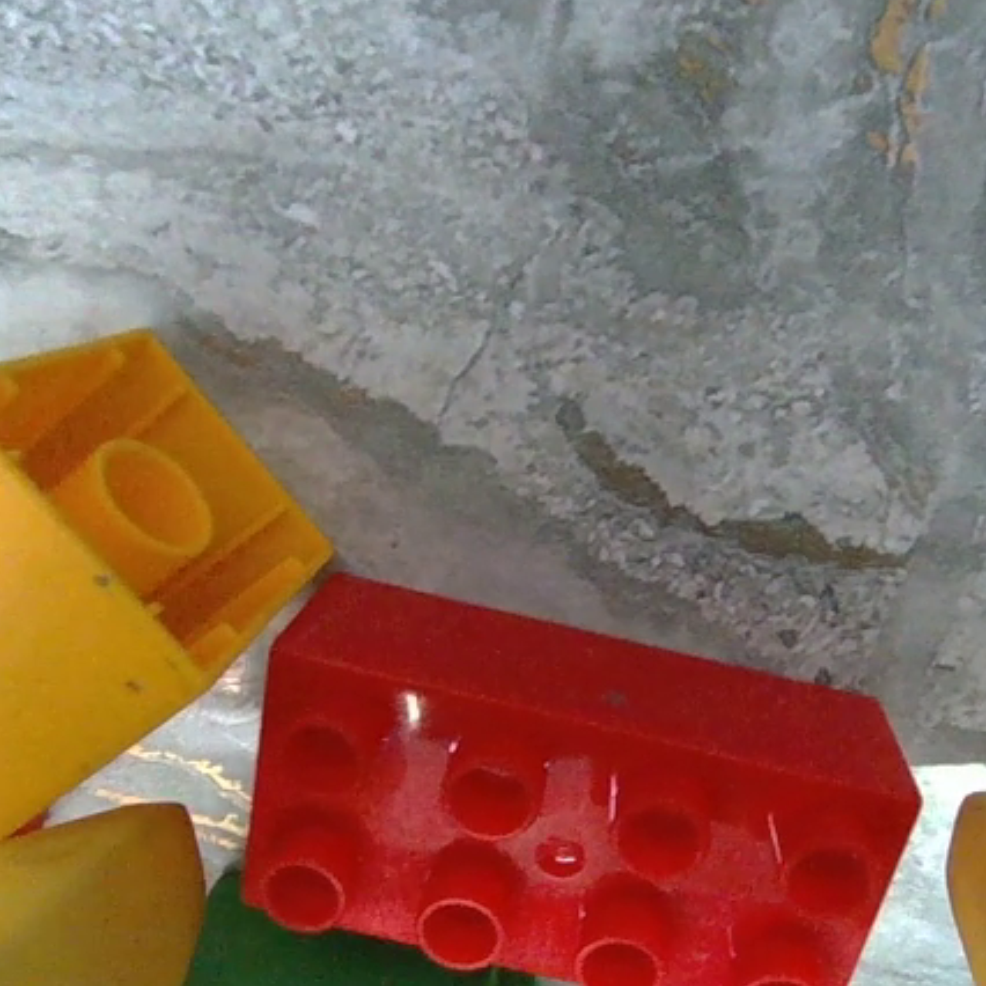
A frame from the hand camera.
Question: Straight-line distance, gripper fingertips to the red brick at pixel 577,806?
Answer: 0.7 cm

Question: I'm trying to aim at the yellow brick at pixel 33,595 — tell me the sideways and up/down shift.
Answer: left: 4.3 cm, up: 3.5 cm

